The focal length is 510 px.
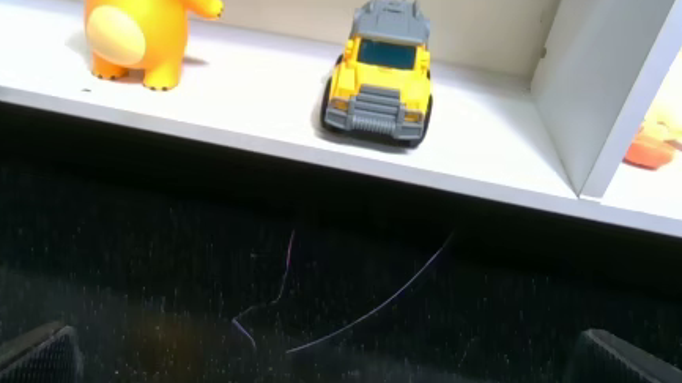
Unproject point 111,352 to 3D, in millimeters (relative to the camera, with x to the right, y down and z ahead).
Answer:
(-126, 88, 267)

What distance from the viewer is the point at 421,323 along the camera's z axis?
1.070ft

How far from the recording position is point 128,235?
34.9 centimetres

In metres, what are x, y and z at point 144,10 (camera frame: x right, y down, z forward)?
(-0.119, -0.109, 0.300)

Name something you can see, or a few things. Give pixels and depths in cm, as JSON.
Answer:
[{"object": "black table", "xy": [271, 312], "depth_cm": 31.2}]

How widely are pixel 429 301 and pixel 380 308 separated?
35mm

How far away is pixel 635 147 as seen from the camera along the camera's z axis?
34.4 cm

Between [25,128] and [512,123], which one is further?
[25,128]

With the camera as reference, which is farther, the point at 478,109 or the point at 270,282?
the point at 478,109

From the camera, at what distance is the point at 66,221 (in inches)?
13.74

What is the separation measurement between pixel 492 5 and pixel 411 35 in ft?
0.53

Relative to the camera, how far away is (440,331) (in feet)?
1.06

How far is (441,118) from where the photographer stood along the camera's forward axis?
361 mm

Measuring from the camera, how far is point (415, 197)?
447 millimetres

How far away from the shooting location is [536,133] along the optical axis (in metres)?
0.36

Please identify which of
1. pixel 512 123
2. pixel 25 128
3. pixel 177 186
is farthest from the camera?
pixel 25 128

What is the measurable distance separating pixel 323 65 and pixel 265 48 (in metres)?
0.06

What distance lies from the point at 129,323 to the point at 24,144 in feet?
0.78
